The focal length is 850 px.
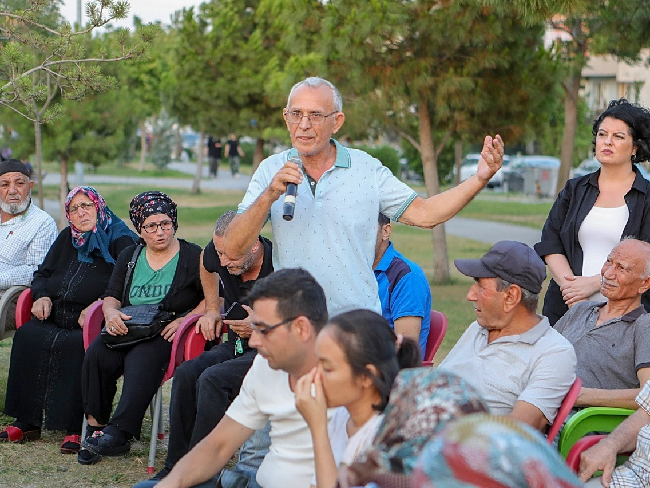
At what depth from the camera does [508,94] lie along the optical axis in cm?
1014

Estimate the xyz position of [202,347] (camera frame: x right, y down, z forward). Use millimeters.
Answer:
(-697, 590, 4819)

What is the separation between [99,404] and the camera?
16.0ft

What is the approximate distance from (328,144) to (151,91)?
101 ft

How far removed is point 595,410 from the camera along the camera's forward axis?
351 cm

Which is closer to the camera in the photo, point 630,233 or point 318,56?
point 630,233

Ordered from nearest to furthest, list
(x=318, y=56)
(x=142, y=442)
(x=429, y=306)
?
(x=429, y=306)
(x=142, y=442)
(x=318, y=56)

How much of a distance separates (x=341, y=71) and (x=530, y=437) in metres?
8.69

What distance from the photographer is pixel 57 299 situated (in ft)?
17.6

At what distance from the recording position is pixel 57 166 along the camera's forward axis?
128 feet

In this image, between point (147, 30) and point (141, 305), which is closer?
point (141, 305)

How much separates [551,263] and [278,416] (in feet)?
7.39

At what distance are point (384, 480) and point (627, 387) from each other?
1.95m

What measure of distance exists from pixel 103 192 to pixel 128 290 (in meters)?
21.6

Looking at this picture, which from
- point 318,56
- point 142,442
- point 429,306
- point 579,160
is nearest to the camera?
point 429,306

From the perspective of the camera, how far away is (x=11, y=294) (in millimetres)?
5503

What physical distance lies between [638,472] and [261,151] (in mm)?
20398

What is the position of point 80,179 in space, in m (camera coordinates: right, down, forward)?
(-7.94, -2.09, 27.53)

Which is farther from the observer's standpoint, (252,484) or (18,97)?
(18,97)

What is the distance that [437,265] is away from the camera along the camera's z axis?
11840mm

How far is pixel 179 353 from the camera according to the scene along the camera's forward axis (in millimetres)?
4834

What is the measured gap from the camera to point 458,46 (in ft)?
31.4

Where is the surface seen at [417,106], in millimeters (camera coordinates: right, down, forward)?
(1180, -1750, 10839)
